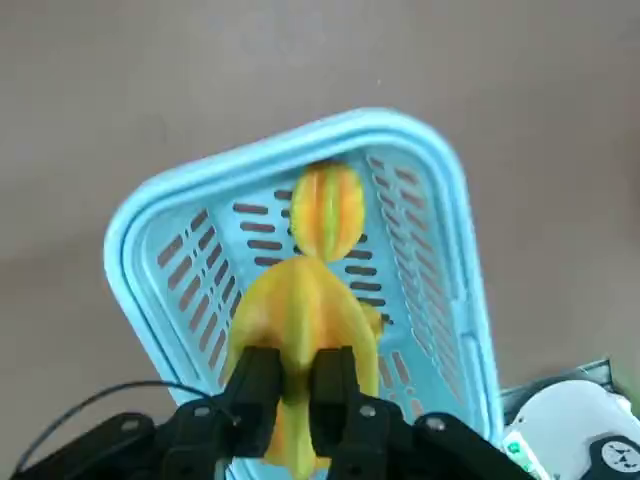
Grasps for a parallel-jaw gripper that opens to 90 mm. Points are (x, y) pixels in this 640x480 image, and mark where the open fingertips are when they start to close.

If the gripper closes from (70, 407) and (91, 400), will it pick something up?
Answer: No

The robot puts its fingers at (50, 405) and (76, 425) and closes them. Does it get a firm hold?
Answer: Yes

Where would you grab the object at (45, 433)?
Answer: [[72, 396], [89, 411]]

